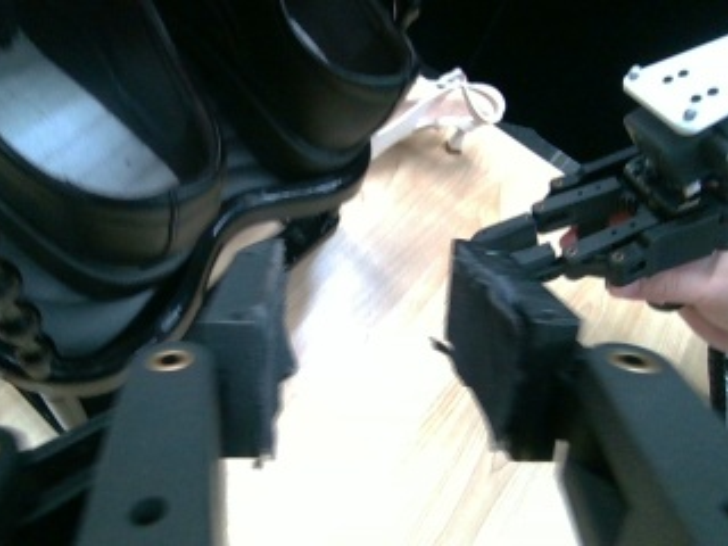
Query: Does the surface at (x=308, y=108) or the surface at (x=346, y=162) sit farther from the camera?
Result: the surface at (x=346, y=162)
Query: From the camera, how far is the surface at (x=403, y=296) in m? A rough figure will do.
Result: about 0.42 m
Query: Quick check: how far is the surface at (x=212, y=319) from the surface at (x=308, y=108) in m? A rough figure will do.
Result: about 0.21 m
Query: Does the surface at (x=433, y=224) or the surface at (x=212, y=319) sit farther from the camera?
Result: the surface at (x=433, y=224)
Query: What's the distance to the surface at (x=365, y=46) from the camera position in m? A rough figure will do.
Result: about 0.27 m
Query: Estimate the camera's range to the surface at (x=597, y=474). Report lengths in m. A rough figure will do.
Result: about 0.07 m
